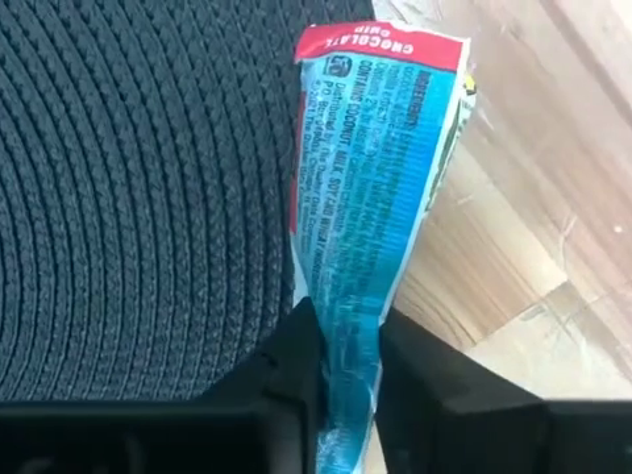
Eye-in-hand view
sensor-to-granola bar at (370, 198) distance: 85 mm
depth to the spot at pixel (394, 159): 83 mm
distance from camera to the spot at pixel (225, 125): 105 mm
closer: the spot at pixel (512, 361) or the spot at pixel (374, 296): The spot at pixel (374, 296)
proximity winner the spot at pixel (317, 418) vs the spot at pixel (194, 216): The spot at pixel (317, 418)
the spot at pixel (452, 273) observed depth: 115 mm
